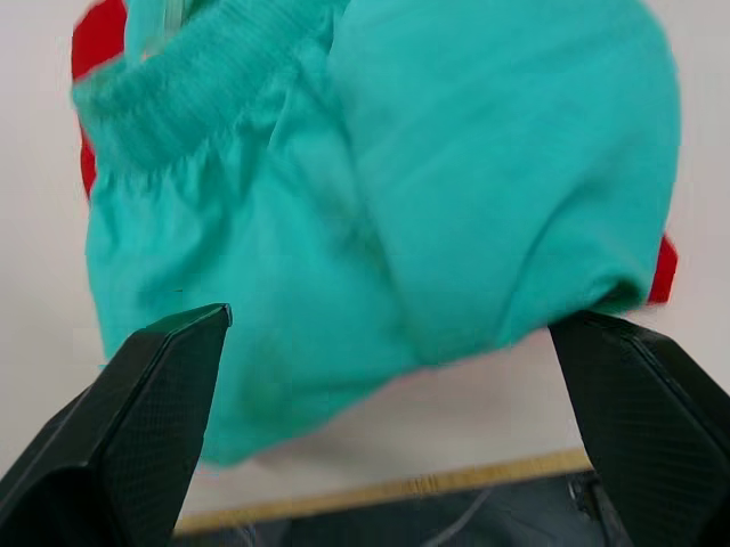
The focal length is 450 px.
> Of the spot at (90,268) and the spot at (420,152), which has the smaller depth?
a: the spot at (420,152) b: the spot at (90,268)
a
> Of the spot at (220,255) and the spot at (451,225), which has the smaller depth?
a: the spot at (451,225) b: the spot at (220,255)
a
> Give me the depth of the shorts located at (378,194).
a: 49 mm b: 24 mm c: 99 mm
c
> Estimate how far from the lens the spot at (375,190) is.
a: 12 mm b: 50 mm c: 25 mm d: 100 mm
d
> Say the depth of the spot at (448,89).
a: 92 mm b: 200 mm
a
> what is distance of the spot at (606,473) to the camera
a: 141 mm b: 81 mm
b
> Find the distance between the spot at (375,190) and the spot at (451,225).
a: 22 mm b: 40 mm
a
